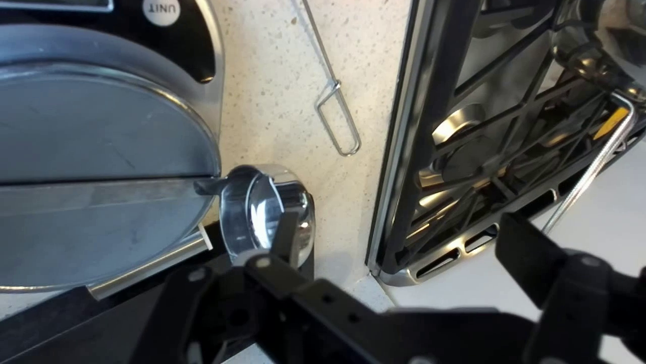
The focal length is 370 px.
Depth reading at the point at x=146, y=167? Write numbers in words. nineteen centimetres
Estimate how far the point at x=101, y=183 lies from the whisk at x=336, y=84 in the physical scene. Write numbers in words. seventeen centimetres
Could you tell me how far apart the point at x=123, y=339 and the point at x=32, y=288 really are? Write numbers in words. eleven centimetres
Distance of the whisk at x=336, y=84 from the lens? Write numbers in words. twenty-seven centimetres
